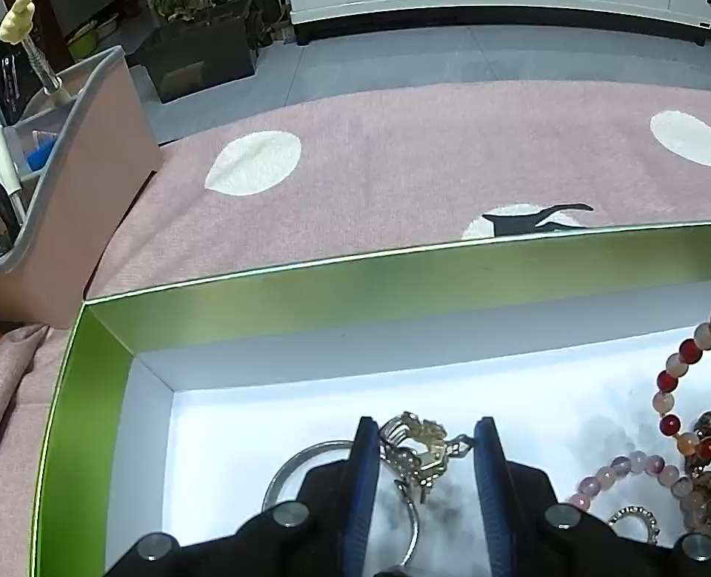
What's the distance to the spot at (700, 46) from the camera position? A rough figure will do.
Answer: About 130 cm.
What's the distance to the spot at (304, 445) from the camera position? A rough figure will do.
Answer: About 17 cm.
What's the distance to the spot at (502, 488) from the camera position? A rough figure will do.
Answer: About 8 cm.
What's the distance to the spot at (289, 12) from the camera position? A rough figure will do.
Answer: About 142 cm.
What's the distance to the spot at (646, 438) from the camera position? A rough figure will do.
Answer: About 15 cm.
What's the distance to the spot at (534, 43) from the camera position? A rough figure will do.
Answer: About 132 cm.
